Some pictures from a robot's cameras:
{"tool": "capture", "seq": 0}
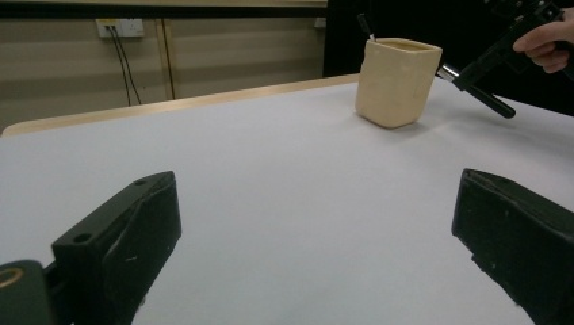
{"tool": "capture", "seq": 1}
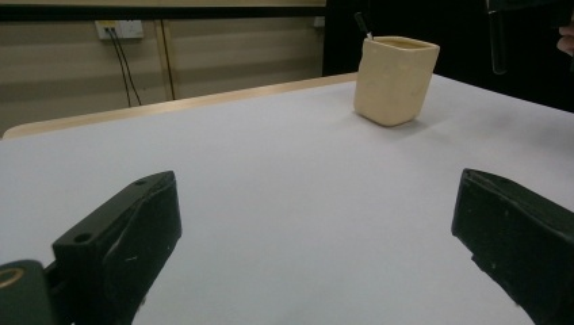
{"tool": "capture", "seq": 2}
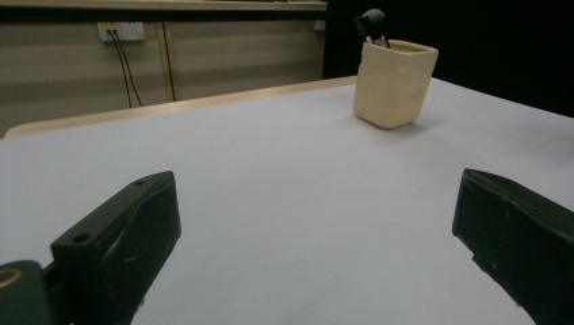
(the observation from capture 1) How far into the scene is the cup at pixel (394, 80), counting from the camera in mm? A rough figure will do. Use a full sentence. The depth of the cup at pixel (394, 80) is 378mm.
